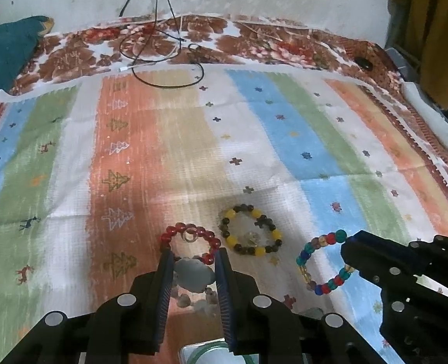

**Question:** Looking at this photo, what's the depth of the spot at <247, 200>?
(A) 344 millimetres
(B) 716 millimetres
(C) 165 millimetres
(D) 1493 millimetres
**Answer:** A

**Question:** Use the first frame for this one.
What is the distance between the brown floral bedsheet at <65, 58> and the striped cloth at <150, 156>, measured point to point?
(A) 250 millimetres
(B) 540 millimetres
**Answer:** B

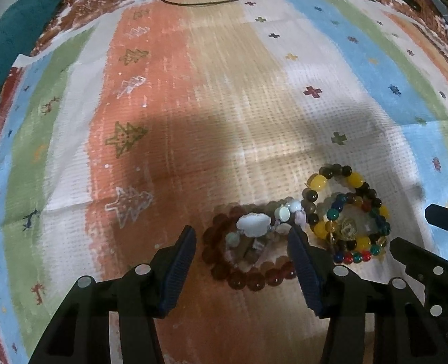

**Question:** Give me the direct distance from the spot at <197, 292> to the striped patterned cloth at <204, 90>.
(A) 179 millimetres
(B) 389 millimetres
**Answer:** A

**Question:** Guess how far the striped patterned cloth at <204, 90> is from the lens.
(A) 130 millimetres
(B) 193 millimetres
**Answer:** B

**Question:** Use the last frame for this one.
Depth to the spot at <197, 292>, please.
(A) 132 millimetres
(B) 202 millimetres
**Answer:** A

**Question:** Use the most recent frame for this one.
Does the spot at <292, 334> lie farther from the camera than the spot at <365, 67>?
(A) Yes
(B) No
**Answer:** B

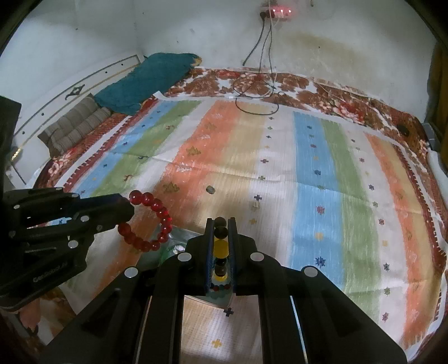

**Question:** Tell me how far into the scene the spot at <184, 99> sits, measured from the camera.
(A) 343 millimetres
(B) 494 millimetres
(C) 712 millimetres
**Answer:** C

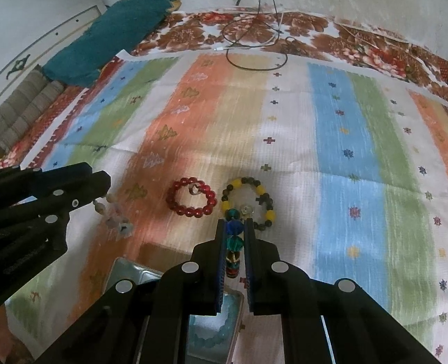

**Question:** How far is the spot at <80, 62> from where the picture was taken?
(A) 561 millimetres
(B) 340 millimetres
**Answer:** A

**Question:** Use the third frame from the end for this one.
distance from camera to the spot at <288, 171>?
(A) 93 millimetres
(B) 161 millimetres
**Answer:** B

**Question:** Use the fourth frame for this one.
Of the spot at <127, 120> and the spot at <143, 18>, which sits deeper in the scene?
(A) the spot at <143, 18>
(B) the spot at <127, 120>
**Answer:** A

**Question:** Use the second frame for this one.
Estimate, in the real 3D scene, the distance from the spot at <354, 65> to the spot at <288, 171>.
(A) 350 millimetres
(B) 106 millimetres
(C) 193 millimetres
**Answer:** C

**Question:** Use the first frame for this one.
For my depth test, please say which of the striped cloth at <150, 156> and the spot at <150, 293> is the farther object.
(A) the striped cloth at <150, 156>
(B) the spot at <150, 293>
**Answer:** A

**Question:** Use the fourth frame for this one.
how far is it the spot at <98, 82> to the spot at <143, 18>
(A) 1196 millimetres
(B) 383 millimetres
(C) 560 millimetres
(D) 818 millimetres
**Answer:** B

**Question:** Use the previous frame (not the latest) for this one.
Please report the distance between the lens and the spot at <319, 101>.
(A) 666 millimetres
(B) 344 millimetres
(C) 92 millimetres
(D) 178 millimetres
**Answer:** A

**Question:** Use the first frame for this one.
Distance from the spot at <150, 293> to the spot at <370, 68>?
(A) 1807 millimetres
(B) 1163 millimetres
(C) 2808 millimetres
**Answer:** B

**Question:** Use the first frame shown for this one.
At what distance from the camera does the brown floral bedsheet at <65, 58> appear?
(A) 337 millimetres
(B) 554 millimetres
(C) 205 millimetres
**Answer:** B

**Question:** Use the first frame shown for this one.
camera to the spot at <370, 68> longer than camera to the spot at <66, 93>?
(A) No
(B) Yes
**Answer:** B

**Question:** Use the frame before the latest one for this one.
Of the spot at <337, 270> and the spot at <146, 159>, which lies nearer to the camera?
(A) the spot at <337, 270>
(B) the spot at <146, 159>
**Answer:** A

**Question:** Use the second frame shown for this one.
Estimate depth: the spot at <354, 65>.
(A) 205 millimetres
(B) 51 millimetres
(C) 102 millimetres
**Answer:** A

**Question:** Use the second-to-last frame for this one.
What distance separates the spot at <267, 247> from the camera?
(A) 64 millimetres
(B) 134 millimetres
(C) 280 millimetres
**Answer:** C

